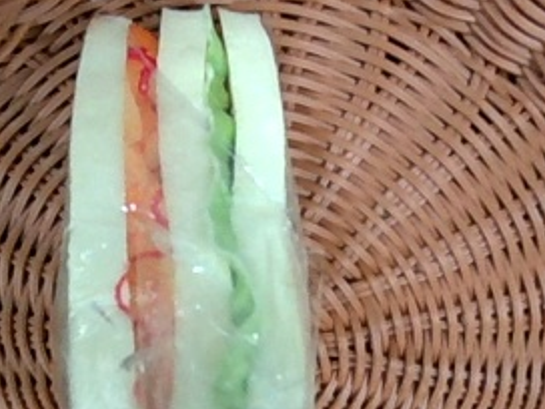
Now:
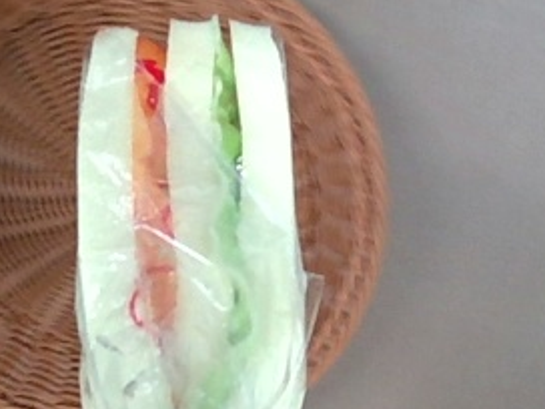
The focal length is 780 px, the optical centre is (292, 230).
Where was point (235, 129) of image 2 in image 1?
moved
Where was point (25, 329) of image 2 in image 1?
out of view
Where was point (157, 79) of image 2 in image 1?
moved
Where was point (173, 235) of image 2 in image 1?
moved
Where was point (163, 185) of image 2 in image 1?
moved
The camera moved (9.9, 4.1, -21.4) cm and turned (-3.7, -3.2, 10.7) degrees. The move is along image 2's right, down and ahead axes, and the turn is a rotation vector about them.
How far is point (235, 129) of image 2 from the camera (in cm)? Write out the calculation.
Same point in image 1: it moved, so can't triangulate
Depth by eye ≈ 16.5 cm
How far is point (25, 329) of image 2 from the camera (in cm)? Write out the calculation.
Same point in image 1: out of view, so can't triangulate
Depth by eye ≈ 48.2 cm
